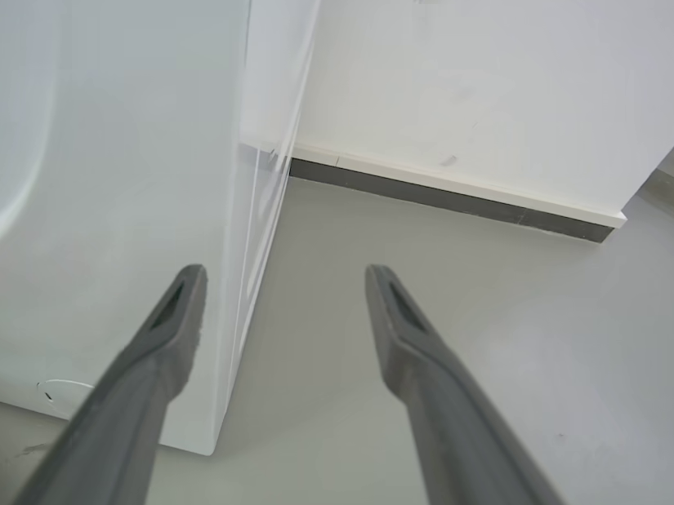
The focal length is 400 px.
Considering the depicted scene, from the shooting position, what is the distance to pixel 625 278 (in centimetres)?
86.6

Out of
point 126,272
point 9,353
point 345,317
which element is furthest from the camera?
point 345,317

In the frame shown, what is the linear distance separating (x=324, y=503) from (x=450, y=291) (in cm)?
41.5

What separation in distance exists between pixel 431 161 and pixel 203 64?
29.76 inches

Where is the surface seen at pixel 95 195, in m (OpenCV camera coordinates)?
(-0.114, -0.027, 0.176)

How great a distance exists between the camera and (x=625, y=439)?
587 mm

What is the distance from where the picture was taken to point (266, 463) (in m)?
0.444

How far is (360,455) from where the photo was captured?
48.0 cm

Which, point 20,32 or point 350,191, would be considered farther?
point 350,191

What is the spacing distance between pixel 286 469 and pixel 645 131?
0.830m

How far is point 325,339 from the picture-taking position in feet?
1.943

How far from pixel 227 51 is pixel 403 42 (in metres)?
0.660

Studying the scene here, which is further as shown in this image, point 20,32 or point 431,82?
point 431,82

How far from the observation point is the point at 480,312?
0.704m

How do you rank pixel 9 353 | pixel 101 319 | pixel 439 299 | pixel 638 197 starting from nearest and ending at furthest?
pixel 101 319 → pixel 9 353 → pixel 439 299 → pixel 638 197

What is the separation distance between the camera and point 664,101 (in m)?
0.744

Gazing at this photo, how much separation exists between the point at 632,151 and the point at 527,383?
0.500 metres

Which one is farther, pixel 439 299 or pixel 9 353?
pixel 439 299

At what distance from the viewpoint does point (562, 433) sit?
1.870 feet

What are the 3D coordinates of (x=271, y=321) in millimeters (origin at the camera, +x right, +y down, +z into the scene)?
(-98, 102, 593)

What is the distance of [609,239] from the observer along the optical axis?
37.76 inches

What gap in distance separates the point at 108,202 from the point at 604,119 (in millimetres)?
853

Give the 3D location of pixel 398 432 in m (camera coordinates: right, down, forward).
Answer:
(0.075, 0.224, 0.513)
